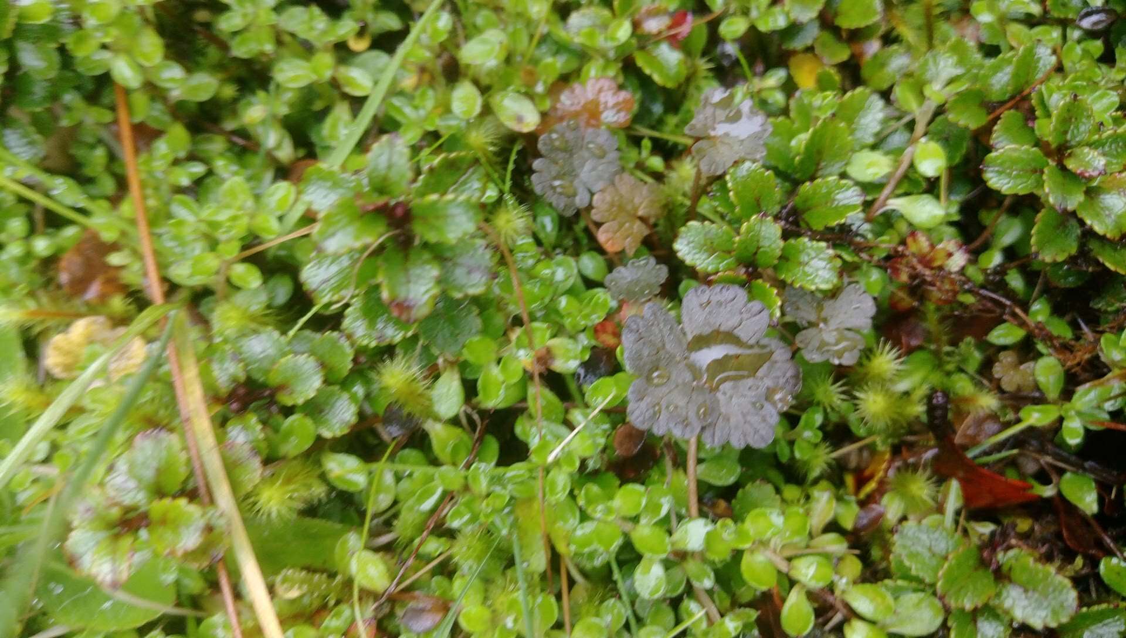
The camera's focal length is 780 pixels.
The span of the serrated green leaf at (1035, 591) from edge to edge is 0.9 centimeters.
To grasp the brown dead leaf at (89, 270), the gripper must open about 1.0 centimeters.
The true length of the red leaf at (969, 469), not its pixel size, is 1.9 centimeters.
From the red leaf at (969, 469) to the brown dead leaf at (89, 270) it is 13.9 centimeters.
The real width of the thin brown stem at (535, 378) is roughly 0.1 centimeters.
